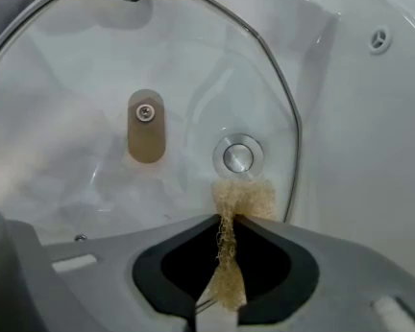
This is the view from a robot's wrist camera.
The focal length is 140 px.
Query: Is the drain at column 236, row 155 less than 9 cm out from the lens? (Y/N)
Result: N.
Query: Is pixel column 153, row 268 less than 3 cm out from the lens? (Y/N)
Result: N.
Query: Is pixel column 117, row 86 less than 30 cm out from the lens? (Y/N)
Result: Y.
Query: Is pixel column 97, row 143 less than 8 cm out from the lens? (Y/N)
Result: N.
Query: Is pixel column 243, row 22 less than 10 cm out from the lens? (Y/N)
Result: N.
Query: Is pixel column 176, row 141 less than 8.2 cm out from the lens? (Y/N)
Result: N.
